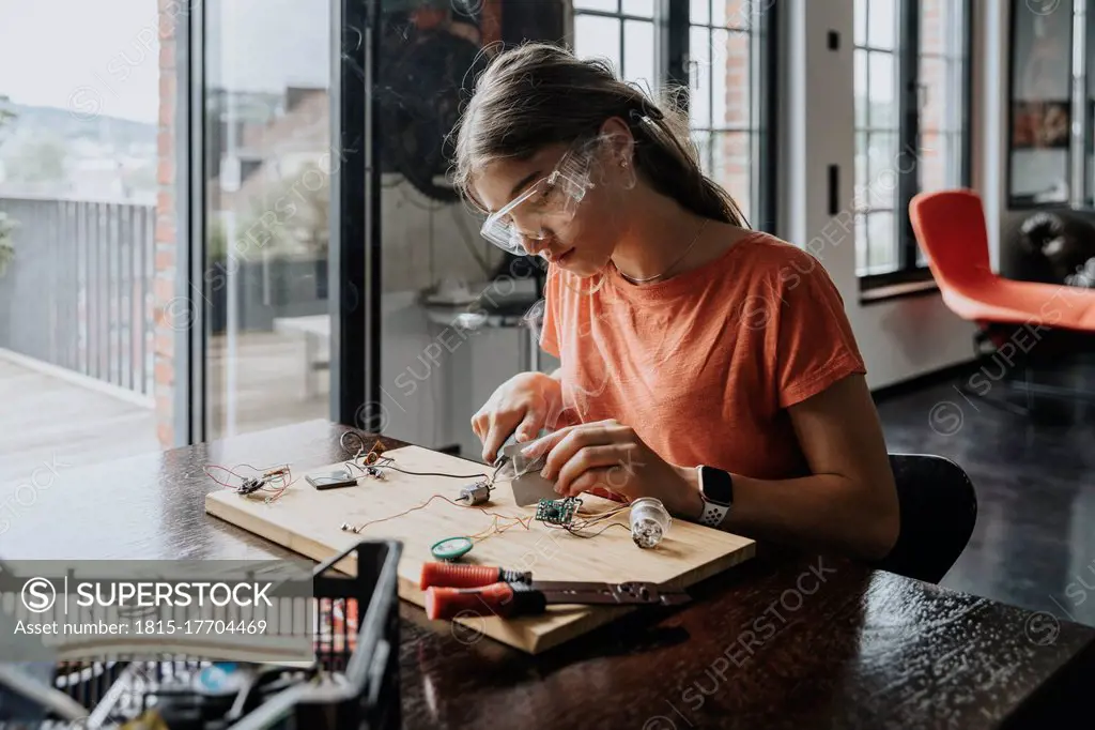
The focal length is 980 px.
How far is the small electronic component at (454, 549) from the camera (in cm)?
102.4
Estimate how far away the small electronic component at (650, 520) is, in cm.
106.6
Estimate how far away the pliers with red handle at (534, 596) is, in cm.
91.3
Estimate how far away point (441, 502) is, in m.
1.120
